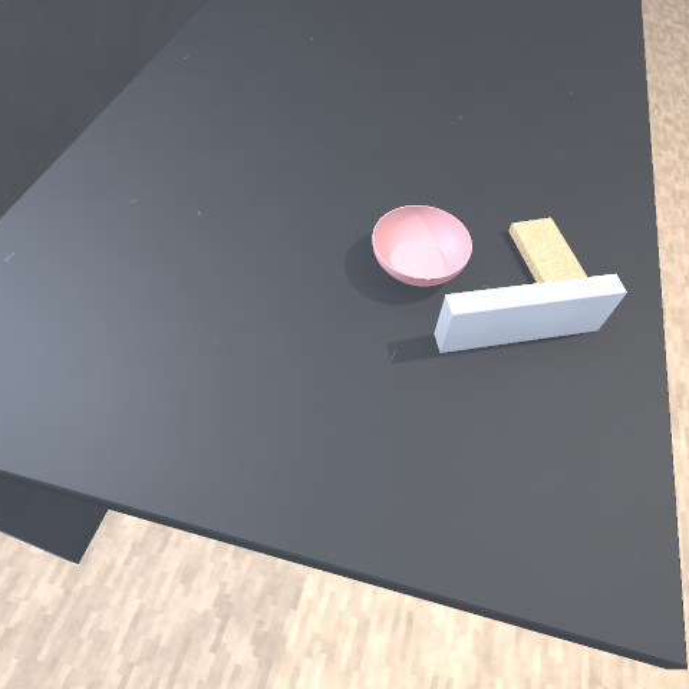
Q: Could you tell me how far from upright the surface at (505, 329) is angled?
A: 0 degrees
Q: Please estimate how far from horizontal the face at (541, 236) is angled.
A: 0 degrees
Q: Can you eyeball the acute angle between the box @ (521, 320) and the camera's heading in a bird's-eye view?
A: 79 degrees
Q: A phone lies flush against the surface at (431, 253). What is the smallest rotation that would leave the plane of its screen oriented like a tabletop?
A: 1 degree
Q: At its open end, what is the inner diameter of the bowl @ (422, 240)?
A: 4 in
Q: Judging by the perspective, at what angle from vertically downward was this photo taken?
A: 33 degrees
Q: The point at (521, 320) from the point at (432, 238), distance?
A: 6 in
